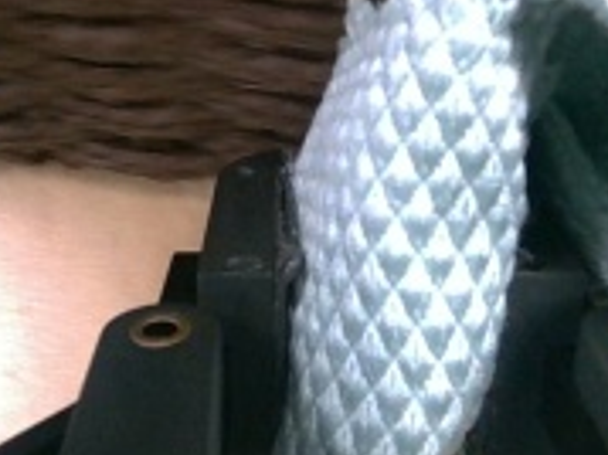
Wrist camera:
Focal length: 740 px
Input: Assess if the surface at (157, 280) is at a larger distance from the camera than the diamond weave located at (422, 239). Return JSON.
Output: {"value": true}
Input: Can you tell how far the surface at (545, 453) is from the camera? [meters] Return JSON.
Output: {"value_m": 0.081}
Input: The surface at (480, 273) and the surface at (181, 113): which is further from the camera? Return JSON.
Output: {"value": "surface at (181, 113)"}
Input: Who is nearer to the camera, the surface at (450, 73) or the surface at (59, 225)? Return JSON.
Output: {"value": "surface at (450, 73)"}
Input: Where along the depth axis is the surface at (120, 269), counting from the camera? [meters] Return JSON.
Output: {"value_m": 0.142}
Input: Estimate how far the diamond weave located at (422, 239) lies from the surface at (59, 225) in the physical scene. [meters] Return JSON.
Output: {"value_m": 0.097}
